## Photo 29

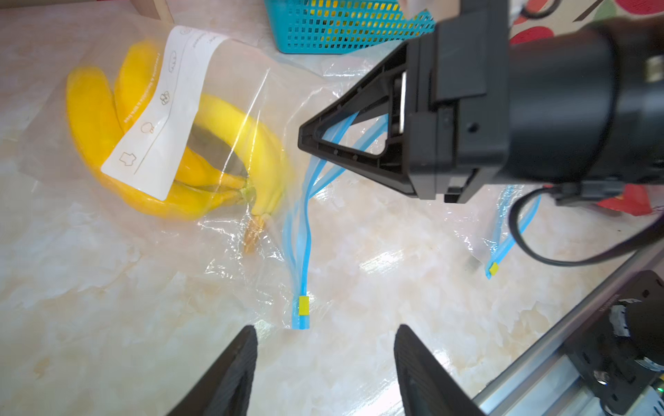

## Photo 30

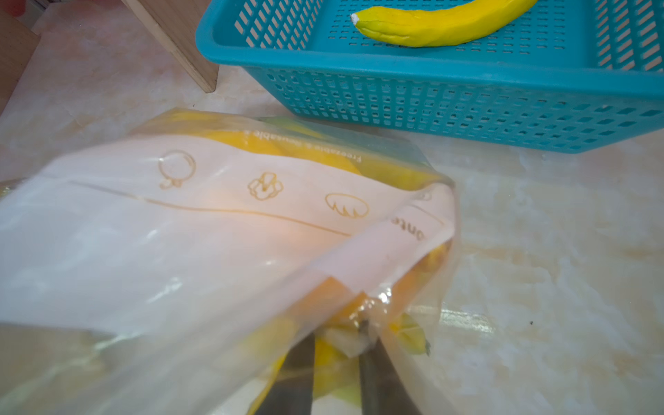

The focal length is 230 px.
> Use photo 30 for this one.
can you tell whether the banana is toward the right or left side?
right
